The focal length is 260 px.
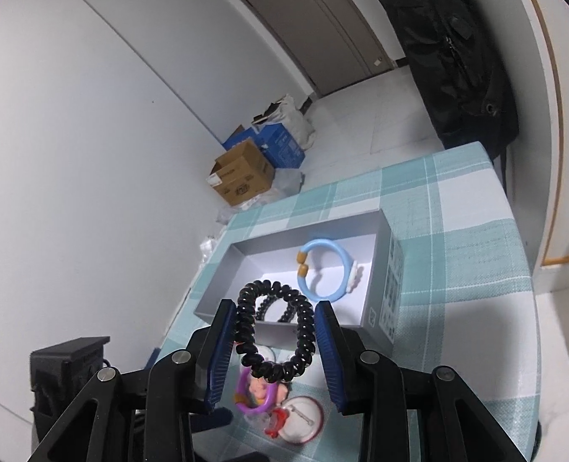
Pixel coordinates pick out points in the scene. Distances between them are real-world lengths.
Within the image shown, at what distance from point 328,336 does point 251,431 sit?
164 millimetres

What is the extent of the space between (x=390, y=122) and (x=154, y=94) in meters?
1.28

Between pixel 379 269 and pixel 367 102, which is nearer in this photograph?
pixel 379 269

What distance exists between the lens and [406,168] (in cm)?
29.4

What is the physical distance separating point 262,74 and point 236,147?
3.439 feet

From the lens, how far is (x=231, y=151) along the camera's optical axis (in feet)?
4.18

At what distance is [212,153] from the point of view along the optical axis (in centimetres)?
135.4

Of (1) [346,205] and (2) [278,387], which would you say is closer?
(2) [278,387]

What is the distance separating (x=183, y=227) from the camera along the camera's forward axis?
1163mm

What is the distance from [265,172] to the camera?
1236 mm

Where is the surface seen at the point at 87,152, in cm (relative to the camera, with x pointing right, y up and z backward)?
(-82.8, 34.1, -82.2)

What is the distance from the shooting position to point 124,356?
32.78 inches

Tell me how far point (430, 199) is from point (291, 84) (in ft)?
7.79

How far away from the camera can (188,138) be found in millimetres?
1239

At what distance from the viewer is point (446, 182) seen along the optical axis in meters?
0.23

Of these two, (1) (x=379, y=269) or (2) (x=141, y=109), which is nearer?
(1) (x=379, y=269)

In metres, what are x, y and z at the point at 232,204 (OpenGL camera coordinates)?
(-0.268, 0.136, -1.317)
